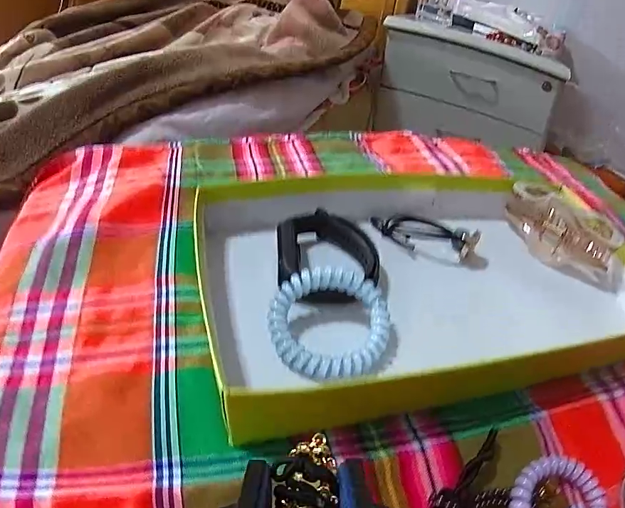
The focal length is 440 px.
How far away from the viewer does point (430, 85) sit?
2.919ft

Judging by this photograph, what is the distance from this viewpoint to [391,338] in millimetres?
202

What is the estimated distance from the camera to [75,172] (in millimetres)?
318

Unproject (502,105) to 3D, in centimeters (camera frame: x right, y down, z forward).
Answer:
(39.8, -33.8, 84.6)

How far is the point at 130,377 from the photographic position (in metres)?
0.173

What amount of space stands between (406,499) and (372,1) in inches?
51.94

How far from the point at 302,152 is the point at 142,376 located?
240 millimetres

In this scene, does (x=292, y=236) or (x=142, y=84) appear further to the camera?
(x=142, y=84)

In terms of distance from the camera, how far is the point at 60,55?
2.717 ft

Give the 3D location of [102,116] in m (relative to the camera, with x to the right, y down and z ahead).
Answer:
(-0.243, -0.177, 0.466)

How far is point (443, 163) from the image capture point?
365 mm

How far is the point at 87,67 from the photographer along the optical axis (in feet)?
2.665

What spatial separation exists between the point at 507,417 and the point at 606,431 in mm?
61

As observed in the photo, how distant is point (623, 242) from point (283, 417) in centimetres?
25.7

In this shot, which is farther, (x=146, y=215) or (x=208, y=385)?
(x=146, y=215)

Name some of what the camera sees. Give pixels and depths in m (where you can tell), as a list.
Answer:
- pale blue spiral hair tie (328, 326)
- black band (327, 248)
- round charm (433, 234): 0.277 m
- small black-and-gold chain ornament (301, 487)
- white floor (463, 315): 0.221 m

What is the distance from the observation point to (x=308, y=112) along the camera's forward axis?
2.426 ft

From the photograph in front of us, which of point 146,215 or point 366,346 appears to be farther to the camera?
point 146,215
